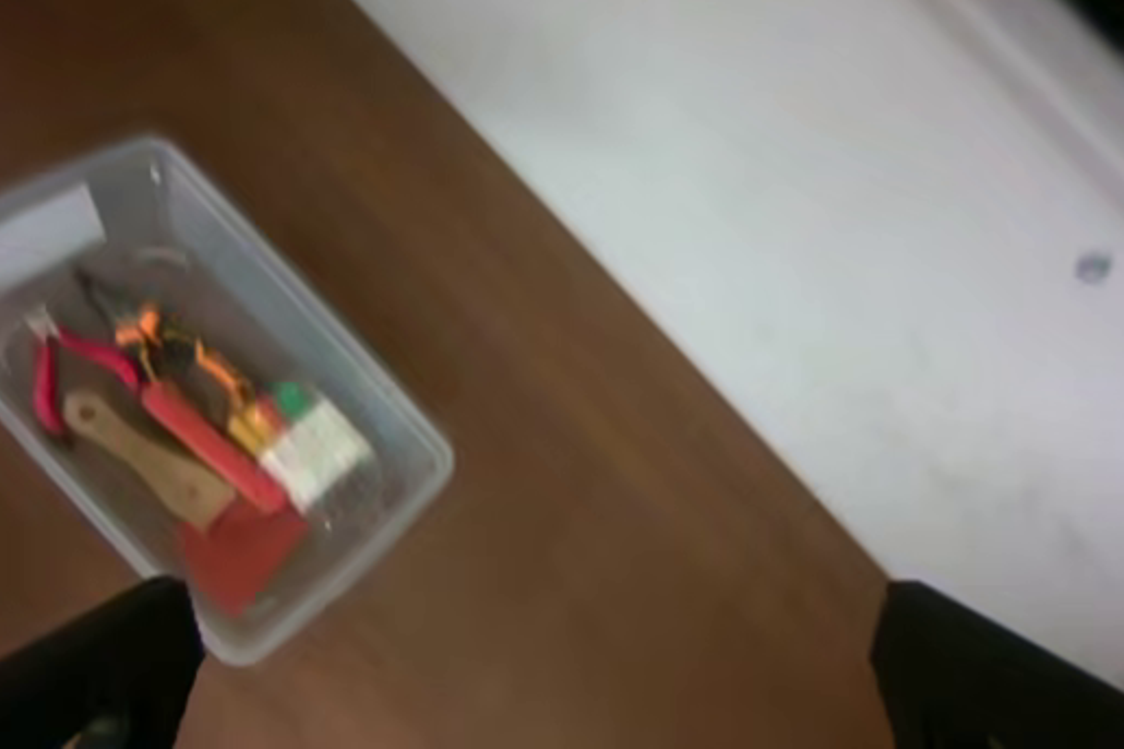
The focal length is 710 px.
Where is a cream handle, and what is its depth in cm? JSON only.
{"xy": [193, 490], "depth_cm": 49.5}
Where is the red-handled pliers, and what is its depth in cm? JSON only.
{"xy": [57, 337], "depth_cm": 50.8}
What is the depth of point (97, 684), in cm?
7.4
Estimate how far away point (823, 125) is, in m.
0.493
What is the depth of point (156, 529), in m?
0.488
